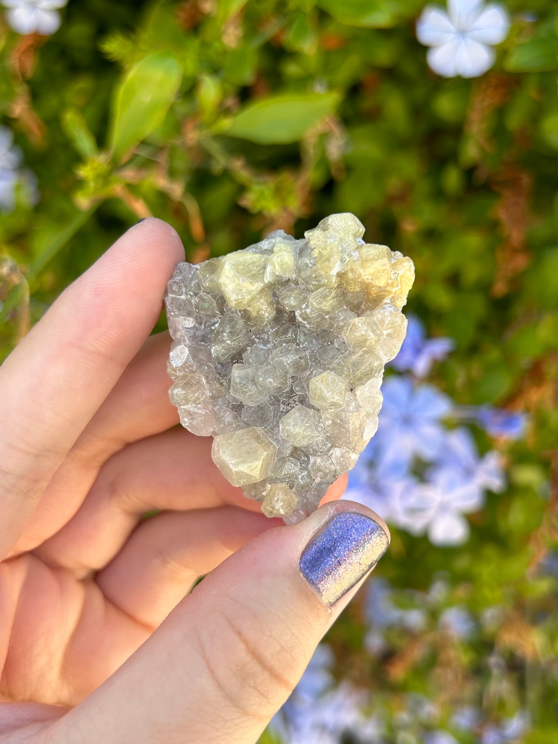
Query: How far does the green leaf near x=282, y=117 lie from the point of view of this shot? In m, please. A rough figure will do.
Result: 0.25m
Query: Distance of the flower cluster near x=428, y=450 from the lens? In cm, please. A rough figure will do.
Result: 26cm
